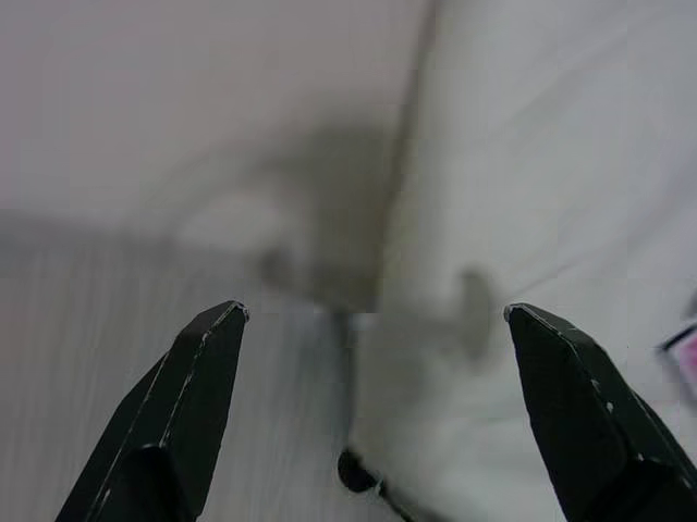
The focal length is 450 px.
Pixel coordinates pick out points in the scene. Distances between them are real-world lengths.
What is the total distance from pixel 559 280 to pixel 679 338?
4.7 centimetres

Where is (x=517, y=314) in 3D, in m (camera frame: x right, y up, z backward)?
(0.042, -0.014, -0.111)

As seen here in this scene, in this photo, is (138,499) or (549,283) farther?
(549,283)

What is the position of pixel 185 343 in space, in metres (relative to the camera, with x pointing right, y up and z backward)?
(-0.031, -0.016, -0.083)

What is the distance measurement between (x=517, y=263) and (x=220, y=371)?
0.096 metres

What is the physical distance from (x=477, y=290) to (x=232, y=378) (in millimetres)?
79

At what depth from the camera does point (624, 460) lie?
0.066m

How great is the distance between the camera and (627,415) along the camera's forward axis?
0.071 metres

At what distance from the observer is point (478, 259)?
14.0 cm

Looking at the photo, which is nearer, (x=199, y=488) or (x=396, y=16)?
(x=199, y=488)

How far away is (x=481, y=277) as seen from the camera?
0.459 feet

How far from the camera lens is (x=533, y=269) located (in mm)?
141

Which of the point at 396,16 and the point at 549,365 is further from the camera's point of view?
the point at 396,16

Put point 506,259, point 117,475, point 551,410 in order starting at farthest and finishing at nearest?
point 506,259, point 551,410, point 117,475

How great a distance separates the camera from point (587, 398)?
0.076 metres

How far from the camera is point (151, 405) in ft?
0.234

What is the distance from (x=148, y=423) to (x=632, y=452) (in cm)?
7.4

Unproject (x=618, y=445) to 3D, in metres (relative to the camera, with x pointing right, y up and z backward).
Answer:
(0.041, -0.029, -0.068)

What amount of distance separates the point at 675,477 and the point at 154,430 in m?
0.078

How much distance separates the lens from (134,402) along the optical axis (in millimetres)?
72

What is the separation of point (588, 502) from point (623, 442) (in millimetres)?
15

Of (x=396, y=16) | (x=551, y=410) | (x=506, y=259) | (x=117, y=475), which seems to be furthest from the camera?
(x=396, y=16)

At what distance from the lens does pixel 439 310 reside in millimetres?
139
